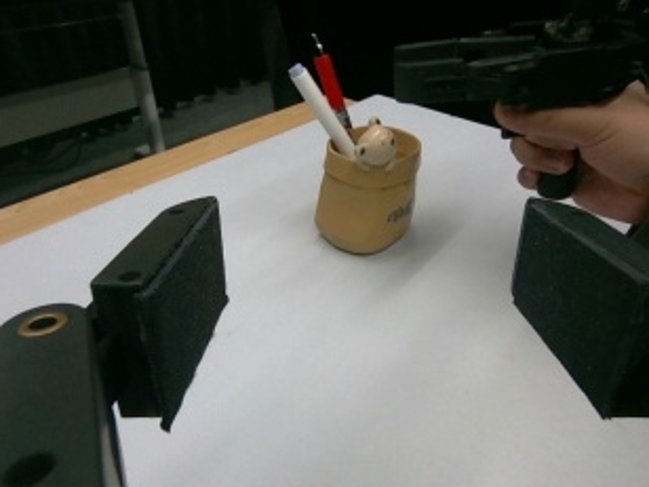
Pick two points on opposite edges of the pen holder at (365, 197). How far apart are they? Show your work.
Actual span ≈ 7.4 cm
Edges: (321, 181), (414, 197)
Span in the image = √((414 - 321)² + (197 - 181)²) = 94 px
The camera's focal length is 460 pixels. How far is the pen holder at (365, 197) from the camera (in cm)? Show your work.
Depth = focal length · actual span / span in the image = 460 · 7.4 / 94 = 36.2 cm
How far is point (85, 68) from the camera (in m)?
1.97
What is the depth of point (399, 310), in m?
0.32
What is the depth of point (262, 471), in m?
0.22
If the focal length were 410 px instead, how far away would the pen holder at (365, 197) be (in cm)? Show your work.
Depth = focal length · actual span / span in the image = 410 · 7.4 / 94 = 32.3 cm
